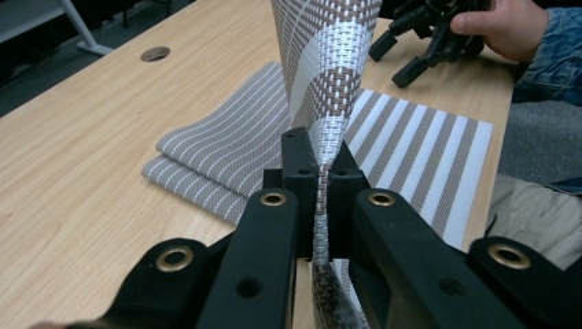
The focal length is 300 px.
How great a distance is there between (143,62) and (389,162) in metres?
0.415

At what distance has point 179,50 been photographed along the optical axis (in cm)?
50.0

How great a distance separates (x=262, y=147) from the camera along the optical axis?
0.321 metres

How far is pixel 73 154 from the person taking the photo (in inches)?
13.80

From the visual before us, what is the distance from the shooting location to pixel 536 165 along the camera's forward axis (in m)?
1.044

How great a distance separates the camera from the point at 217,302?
50 mm

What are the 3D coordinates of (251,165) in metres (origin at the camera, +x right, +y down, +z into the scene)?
(-0.037, 0.001, 0.293)

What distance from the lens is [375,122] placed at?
1.151 ft

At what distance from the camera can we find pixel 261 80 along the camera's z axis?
1.337 ft

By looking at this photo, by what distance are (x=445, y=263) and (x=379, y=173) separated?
25.1 cm

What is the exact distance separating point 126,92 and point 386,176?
1.228 ft

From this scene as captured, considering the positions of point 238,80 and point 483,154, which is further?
point 238,80

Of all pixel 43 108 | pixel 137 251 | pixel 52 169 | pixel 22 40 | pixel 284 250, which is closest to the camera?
pixel 284 250

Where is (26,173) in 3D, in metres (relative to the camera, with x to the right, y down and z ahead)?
(-0.298, 0.011, 0.334)

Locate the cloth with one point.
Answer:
(323, 89)

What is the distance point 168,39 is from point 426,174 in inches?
18.99

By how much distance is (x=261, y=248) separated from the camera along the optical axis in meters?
0.061
